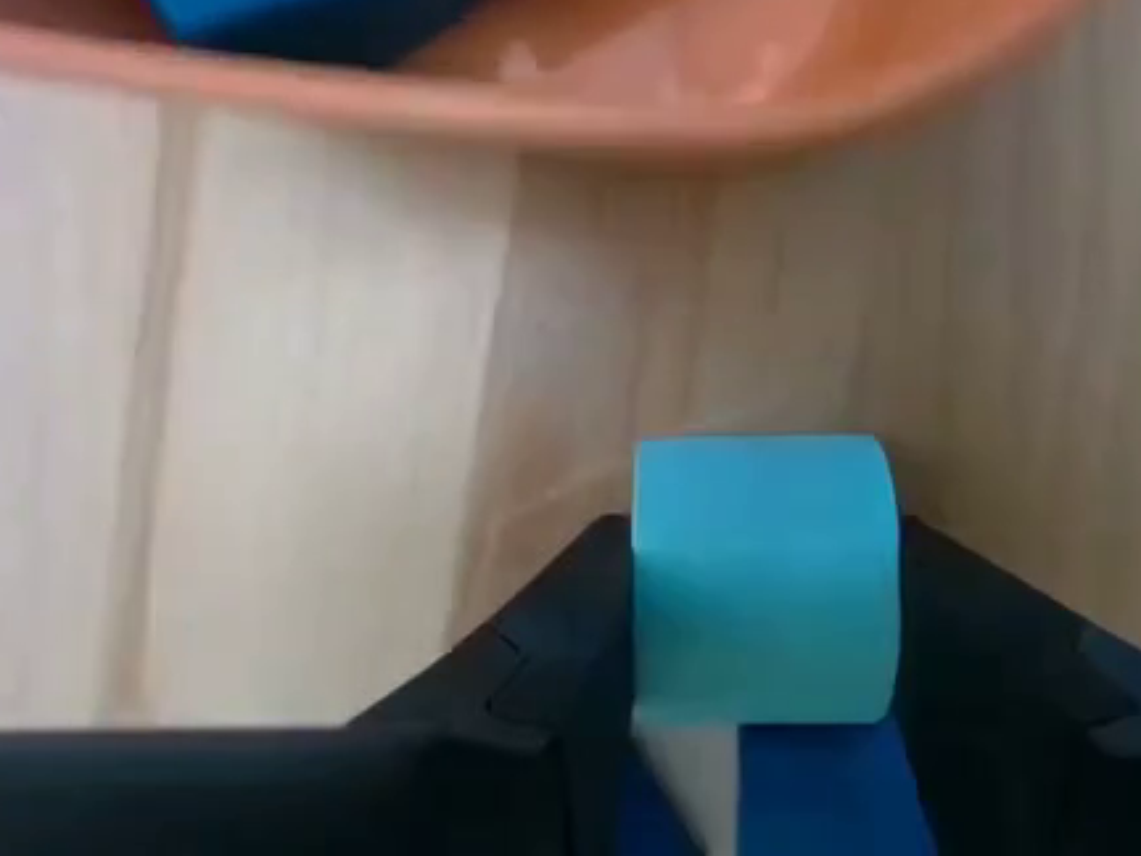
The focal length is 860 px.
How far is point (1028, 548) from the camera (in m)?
0.11
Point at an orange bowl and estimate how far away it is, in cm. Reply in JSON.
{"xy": [695, 43], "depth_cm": 10.6}
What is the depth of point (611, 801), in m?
0.09
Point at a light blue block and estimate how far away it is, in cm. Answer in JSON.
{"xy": [764, 511], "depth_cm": 9.6}
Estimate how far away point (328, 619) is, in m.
0.12
